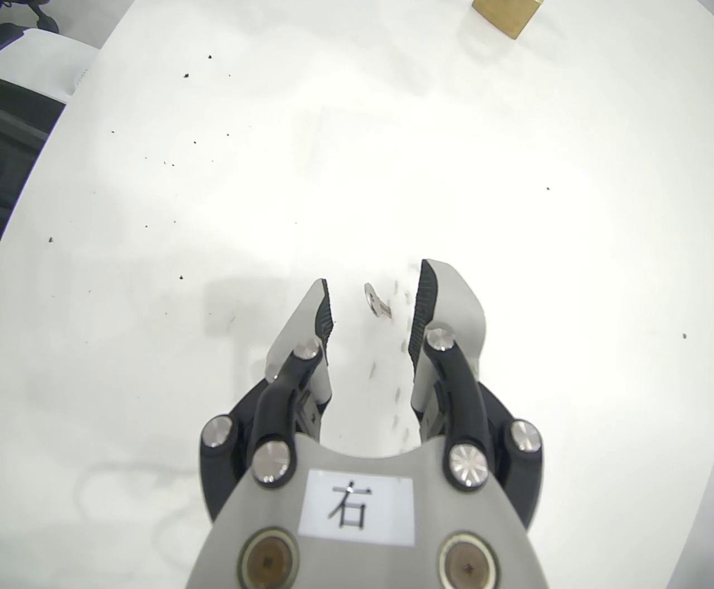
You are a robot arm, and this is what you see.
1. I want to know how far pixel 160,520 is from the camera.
Estimated at 14.0 cm.
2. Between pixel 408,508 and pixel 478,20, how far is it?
I'd say 29.7 cm.
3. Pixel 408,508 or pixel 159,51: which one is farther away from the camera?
Pixel 159,51, by depth.
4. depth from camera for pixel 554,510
That's 16.6 cm.
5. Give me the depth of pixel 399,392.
The depth is 15.9 cm.
